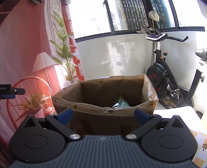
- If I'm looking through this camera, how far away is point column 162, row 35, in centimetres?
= 60.3
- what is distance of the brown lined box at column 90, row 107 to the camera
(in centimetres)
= 21.0
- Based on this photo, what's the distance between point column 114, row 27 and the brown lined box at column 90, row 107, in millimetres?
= 1417
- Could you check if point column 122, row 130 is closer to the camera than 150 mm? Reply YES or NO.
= NO
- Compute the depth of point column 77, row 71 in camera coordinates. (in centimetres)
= 103.3
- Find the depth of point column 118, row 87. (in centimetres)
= 38.2
